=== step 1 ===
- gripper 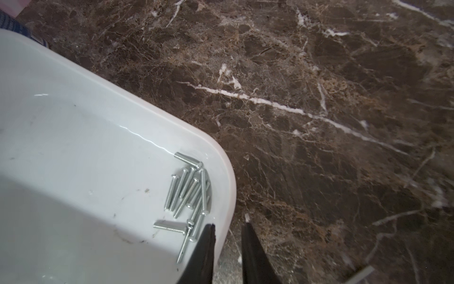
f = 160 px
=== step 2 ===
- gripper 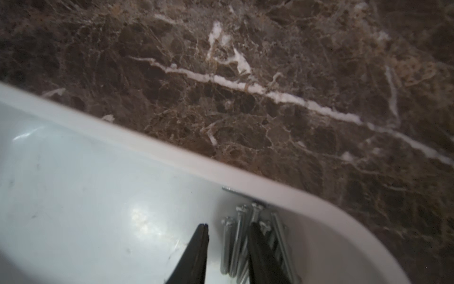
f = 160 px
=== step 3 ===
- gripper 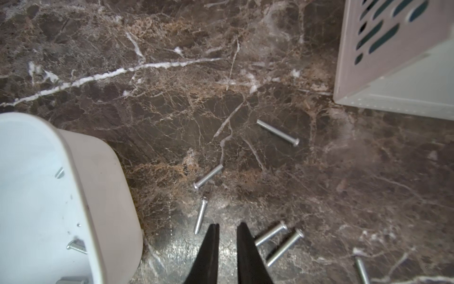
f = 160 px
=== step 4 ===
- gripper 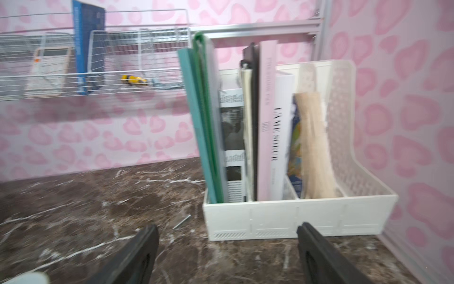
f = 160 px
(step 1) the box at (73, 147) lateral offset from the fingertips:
7.1 inches left.
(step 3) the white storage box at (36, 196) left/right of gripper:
Left.
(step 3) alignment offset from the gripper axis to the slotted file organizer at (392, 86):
4.5 inches right and 2.8 inches up.
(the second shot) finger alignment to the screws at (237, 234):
0.3 inches right and 0.5 inches down.
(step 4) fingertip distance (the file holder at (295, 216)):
9.2 inches.
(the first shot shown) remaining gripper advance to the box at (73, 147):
4.0 inches.
